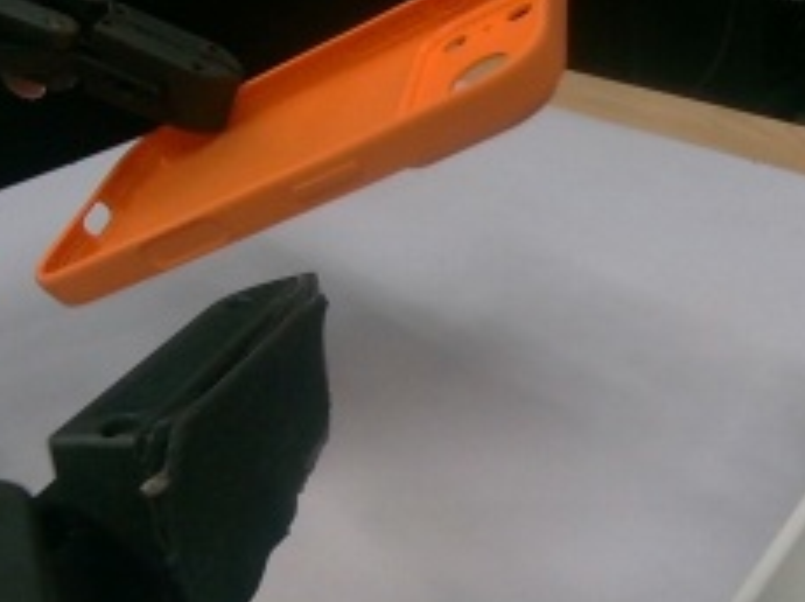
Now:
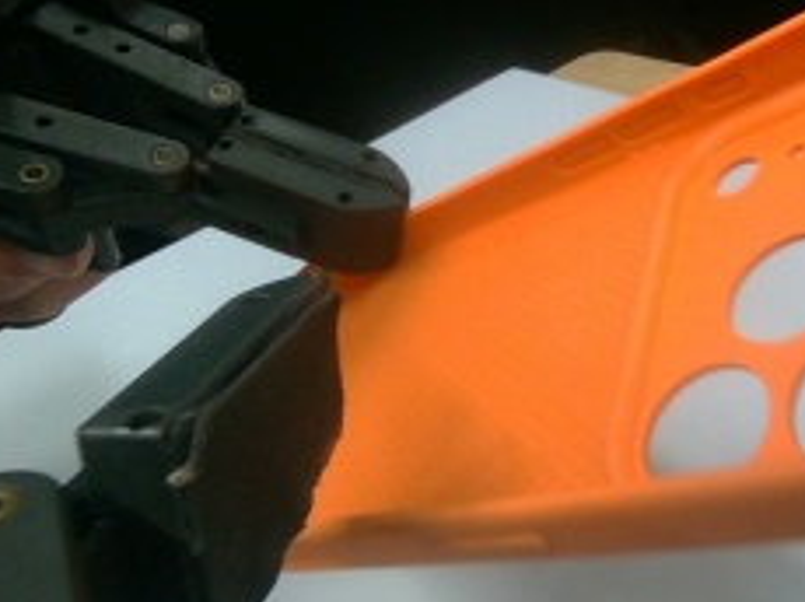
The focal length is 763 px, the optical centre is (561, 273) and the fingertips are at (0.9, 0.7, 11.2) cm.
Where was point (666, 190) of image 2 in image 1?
[417, 56]
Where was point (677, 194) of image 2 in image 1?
[423, 57]
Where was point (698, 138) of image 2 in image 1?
[436, 30]
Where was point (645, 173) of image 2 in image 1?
[407, 50]
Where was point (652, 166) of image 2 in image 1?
[411, 46]
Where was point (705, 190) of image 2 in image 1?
[439, 53]
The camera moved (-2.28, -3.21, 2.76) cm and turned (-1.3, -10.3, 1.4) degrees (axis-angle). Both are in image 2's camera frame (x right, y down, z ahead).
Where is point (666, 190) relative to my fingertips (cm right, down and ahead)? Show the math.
In image 1: (417, 56)
Lens distortion: small
Without the rotation = (417, 56) rotated by (1.3, 10.3, -1.4) degrees = (550, 43)
Disparity in y = 43 - 190 = -147 px
Pixels from centre = 43 - 273 = -230 px
Depth = (focal length × move down - pixels from centre × move ahead) / disparity = (763 × (-3.21) - (-230) × 2.76) / (-147) = (-2449.23 - (-634.8)) / (-147) = -1814.43 / (-147) = 12.3 cm
Right of the camera = (x - centre x) × depth / focal length = (666 - 561) × 12.3 / 763 = 1.7 cm
Down from the camera = (y - centre y) × depth / focal length = (190 - 273) × 12.3 / 763 = -1.3 cm
From the fingertips = (right, down, depth) - fingertips = (1.7, -1.3, 12.3) - (0.9, 0.7, 11.2) = (0.8, -2.0, 1.1) cm
Between the fingers? no
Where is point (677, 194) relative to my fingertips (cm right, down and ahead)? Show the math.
In image 1: (423, 57)
Lens distortion: small
Without the rotation = (423, 57) rotated by (1.3, 10.3, -1.4) degrees = (556, 44)
Disparity in y = 44 - 194 = -150 px
Pixels from centre = 44 - 273 = -229 px
Depth = (focal length × move down - pixels from centre × move ahead) / disparity = (763 × (-3.21) - (-229) × 2.76) / (-150) = (-2449.23 - (-632.04)) / (-150) = -1817.19 / (-150) = 12.1 cm
Right of the camera = (x - centre x) × depth / focal length = (677 - 561) × 12.1 / 763 = 1.8 cm
Down from the camera = (y - centre y) × depth / focal length = (194 - 273) × 12.1 / 763 = -1.3 cm
From the fingertips = (right, down, depth) - fingertips = (1.8, -1.3, 12.1) - (0.9, 0.7, 11.2) = (0.9, -2.0, 0.9) cm
Between the fingers? maybe
